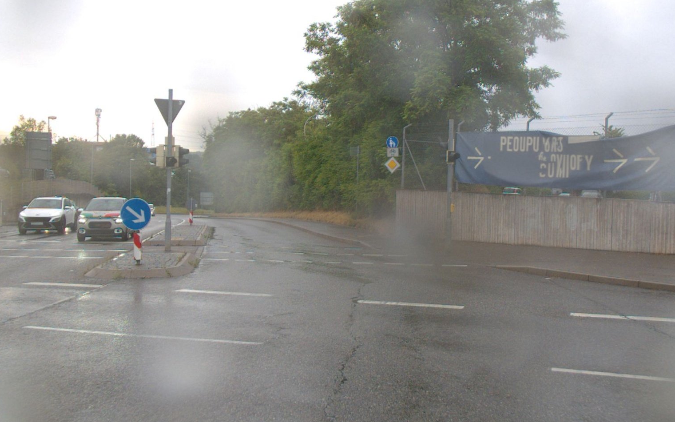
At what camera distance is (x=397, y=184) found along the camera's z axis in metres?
27.2

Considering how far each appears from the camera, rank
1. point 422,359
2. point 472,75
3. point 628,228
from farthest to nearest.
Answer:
point 472,75
point 628,228
point 422,359

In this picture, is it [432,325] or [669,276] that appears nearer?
[432,325]

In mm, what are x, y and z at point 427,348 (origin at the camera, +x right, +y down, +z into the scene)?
(912, 1323, 7293)

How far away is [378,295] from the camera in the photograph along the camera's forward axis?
1098 cm

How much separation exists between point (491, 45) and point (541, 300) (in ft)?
49.9

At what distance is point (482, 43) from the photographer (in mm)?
24132

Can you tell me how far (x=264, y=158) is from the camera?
7853cm

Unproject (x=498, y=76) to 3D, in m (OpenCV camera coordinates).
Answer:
(5.96, -4.73, 26.31)

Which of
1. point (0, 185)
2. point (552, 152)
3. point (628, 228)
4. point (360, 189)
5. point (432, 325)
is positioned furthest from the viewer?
point (0, 185)

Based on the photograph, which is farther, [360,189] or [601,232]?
[360,189]

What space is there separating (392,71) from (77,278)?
18.2 m

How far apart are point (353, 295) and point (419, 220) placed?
1283 cm

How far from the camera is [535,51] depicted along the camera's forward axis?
28086mm

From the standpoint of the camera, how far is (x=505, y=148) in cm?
2083

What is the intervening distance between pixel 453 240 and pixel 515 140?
350 cm

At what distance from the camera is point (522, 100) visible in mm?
25928

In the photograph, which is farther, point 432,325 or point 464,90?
point 464,90

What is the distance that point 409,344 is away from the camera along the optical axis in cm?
748

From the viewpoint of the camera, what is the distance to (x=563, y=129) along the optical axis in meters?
19.4

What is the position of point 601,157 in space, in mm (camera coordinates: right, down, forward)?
(6659, -1285, 18091)

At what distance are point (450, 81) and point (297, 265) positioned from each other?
11.8 m

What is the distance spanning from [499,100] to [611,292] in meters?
15.4
